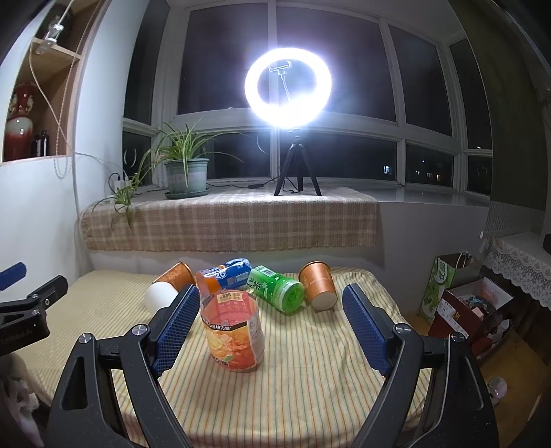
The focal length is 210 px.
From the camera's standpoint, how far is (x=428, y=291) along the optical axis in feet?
1.993

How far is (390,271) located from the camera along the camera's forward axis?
0.598m

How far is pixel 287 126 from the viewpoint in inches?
21.83

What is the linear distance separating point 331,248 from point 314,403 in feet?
1.356

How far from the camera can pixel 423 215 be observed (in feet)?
1.766

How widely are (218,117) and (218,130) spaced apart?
0.267 feet

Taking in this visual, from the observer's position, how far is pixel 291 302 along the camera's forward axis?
0.383 m

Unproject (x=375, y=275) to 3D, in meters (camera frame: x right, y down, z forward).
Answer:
(0.325, 0.144, 0.599)

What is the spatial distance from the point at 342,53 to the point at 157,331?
167.5 centimetres

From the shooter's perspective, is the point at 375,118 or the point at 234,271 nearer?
the point at 234,271

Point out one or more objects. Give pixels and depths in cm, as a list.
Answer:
- striped table (310, 386): 22.3 cm
- orange lemon-tea cup (233, 334): 23.0 cm

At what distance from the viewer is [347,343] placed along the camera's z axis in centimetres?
29.3

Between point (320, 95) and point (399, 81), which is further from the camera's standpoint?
point (399, 81)

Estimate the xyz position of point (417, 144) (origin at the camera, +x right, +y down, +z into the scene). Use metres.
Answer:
(1.070, -0.622, 1.192)

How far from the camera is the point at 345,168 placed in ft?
4.203

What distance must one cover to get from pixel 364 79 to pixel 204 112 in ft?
3.607

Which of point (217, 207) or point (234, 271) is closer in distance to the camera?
point (234, 271)

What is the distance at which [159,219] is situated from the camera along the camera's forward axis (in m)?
0.512
